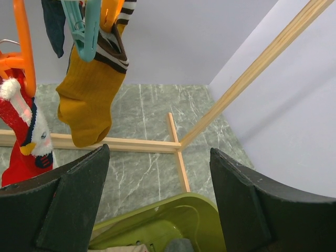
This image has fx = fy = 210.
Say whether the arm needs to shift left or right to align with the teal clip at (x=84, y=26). left
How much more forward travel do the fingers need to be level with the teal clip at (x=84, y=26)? ~9.8 centimetres
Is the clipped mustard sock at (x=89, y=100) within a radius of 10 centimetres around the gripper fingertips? no
